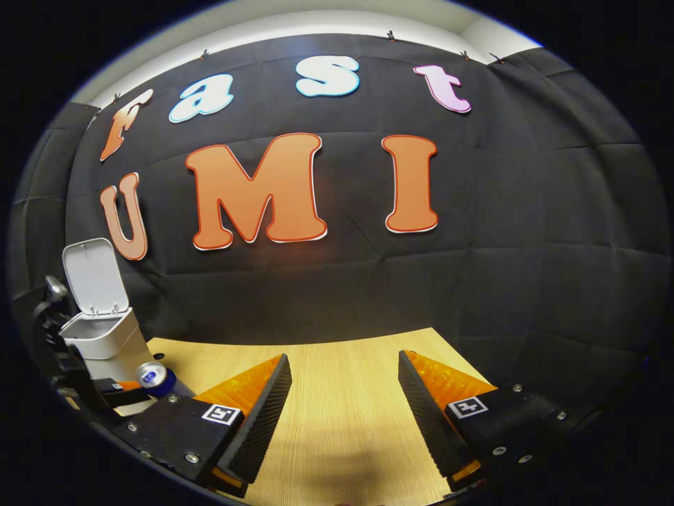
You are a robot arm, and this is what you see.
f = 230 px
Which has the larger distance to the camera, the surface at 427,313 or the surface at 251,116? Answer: I'd go with the surface at 427,313.
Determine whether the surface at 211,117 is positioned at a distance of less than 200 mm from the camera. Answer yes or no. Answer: No.
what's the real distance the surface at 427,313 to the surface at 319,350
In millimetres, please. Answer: About 374 mm apart.
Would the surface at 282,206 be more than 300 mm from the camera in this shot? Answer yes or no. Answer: Yes.
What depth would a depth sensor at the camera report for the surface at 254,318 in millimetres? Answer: 611 mm or so.
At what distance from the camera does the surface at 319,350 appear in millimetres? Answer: Roughly 624 mm from the viewpoint.
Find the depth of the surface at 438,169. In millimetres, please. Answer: 569 mm from the camera.
